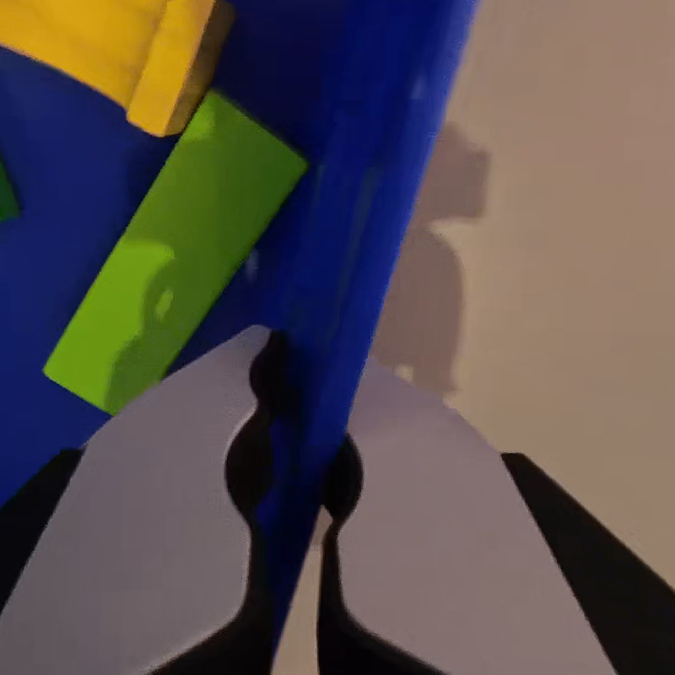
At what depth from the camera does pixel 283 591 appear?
116mm

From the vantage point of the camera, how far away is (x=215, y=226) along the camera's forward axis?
17.2 cm

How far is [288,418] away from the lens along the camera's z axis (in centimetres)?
12.2

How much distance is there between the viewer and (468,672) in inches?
2.59

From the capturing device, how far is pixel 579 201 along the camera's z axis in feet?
0.615
